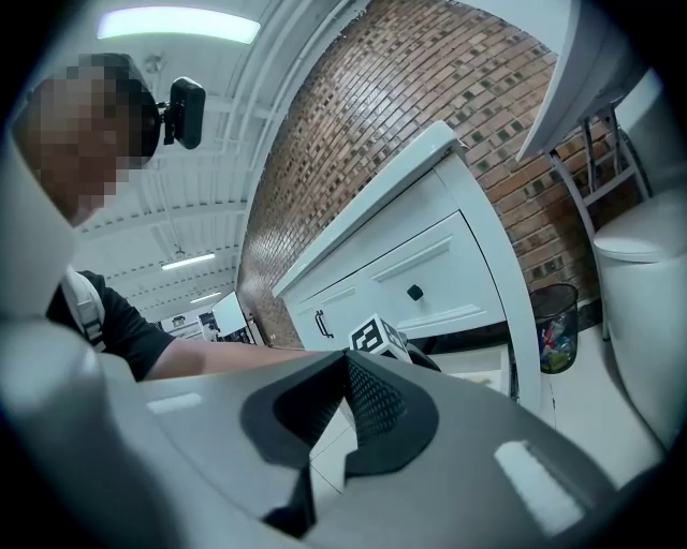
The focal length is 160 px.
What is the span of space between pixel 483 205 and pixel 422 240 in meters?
0.130

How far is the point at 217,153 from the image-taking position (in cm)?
144.8

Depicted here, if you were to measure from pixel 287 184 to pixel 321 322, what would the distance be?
1.423 metres

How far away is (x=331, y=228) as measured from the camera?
0.436m

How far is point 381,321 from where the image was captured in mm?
240

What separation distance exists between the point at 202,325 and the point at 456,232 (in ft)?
20.804

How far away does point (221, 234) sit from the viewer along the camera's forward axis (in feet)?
9.531

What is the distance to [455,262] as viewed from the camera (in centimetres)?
26.9

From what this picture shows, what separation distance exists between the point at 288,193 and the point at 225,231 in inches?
93.80

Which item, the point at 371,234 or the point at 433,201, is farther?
the point at 371,234

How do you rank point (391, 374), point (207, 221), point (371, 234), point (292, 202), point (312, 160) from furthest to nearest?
point (207, 221) > point (292, 202) > point (312, 160) > point (371, 234) > point (391, 374)

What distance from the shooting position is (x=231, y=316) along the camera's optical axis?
10.773 ft

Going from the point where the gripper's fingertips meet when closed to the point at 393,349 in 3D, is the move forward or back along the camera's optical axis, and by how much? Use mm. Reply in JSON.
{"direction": "forward", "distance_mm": 92}

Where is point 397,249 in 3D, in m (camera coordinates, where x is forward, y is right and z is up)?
(0.348, 0.116, 0.051)

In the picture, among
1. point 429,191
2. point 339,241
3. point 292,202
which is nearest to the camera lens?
point 429,191

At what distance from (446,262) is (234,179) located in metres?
2.916

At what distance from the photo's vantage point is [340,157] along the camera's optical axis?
0.933 metres

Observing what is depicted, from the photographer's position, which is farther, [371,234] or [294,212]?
[294,212]

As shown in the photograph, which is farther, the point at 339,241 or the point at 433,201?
the point at 339,241

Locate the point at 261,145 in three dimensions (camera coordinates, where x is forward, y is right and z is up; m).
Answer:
(1.508, -0.995, 1.513)

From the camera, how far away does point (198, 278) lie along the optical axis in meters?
3.318

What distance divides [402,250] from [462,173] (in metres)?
0.191

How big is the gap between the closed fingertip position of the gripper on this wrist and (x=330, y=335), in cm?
57.6

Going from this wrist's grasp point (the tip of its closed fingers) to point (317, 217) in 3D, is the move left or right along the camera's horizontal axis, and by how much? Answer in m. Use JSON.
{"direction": "left", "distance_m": 0.216}

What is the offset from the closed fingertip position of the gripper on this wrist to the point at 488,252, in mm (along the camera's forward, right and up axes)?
(116, 252, 87)

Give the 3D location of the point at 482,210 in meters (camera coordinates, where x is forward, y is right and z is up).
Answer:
(0.214, 0.229, 0.103)

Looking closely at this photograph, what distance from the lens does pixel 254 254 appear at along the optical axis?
272.9 centimetres
